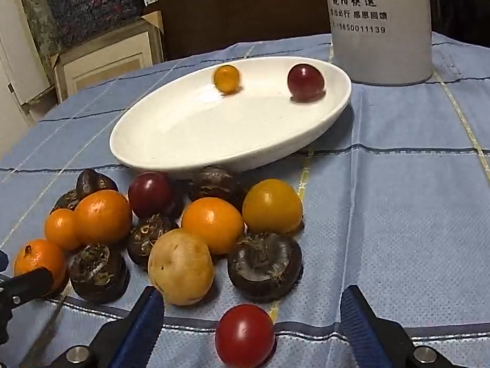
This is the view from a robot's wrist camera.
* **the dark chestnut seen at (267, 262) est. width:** 1.6 in
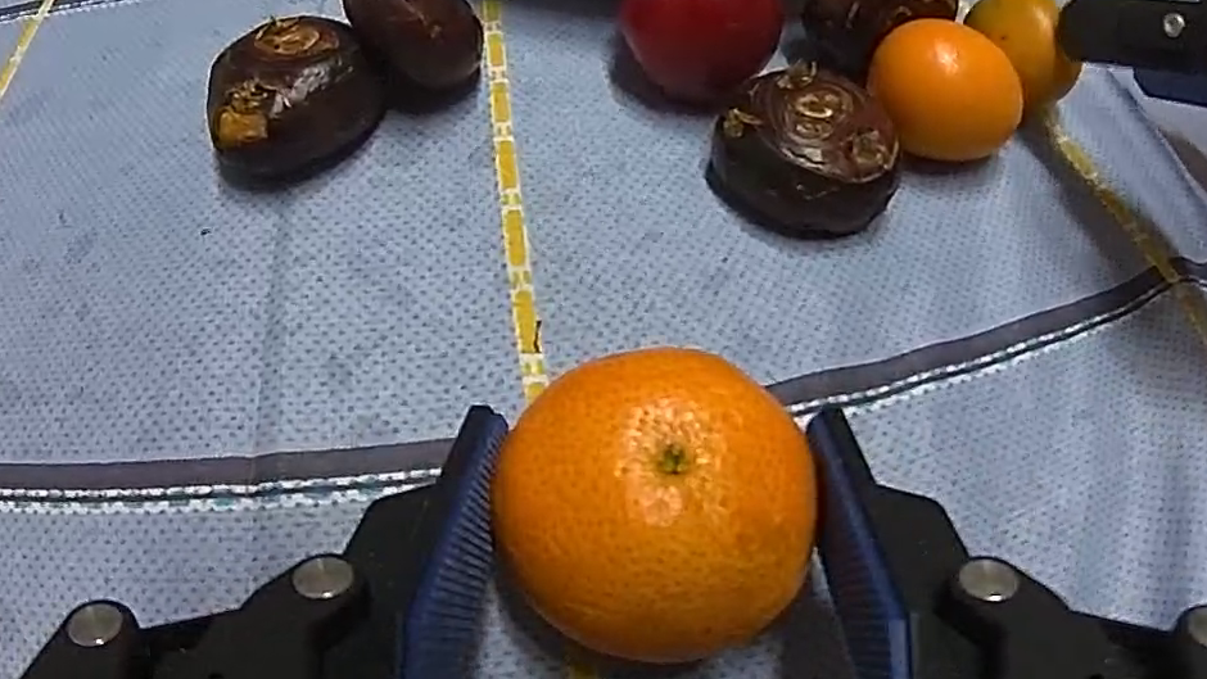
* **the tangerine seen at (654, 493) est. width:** 1.7 in
